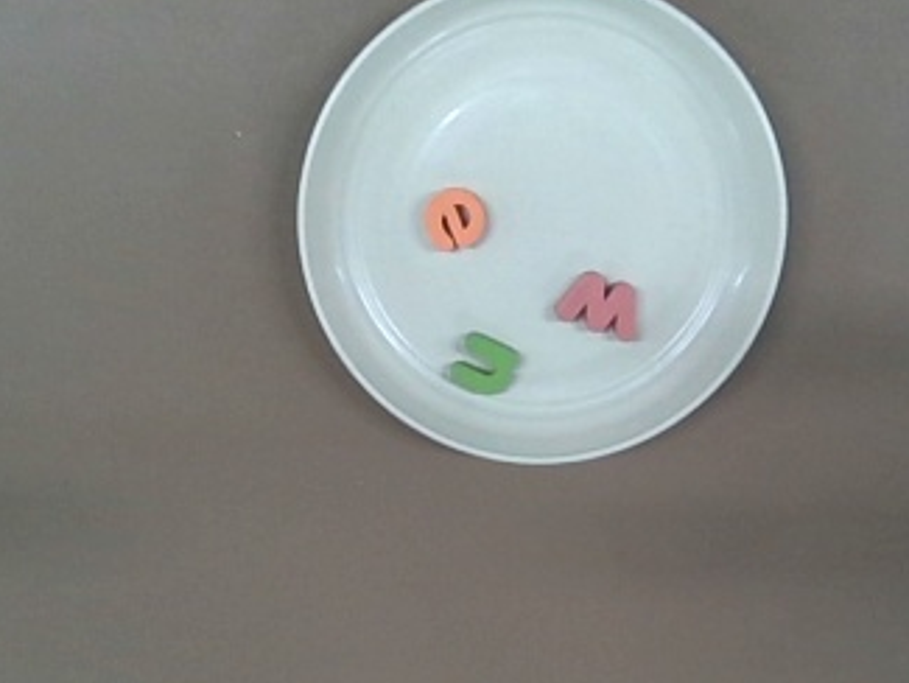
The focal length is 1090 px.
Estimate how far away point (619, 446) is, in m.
0.473
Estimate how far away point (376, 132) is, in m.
0.441
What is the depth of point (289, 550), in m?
0.504
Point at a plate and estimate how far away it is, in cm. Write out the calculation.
Position in the image: (560, 93)
Edge pixels: (300, 216), (784, 216)
Span in pixels = 784 - 300 = 484 px
Real span ≈ 19.7 cm
Distance from the camera = focal length · real span / span in pixels = 1090 · 19.7 / 484 = 44.4 cm
